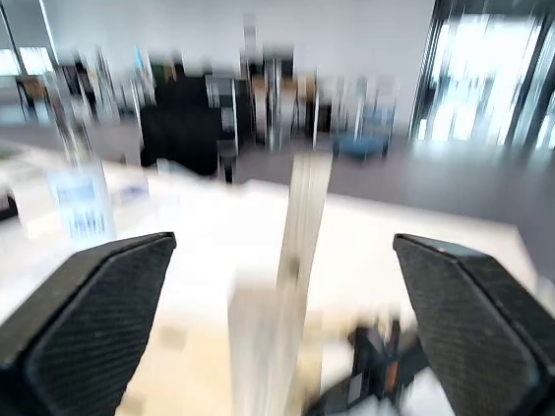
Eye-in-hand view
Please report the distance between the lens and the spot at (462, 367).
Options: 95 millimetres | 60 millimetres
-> 60 millimetres
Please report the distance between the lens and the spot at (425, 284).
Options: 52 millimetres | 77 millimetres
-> 77 millimetres
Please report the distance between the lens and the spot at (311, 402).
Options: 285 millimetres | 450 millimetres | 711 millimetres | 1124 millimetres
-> 285 millimetres
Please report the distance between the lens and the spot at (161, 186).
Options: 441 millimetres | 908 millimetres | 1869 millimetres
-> 908 millimetres
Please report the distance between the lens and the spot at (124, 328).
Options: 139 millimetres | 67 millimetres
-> 67 millimetres
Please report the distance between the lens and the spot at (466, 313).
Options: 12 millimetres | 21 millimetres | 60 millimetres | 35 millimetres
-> 60 millimetres
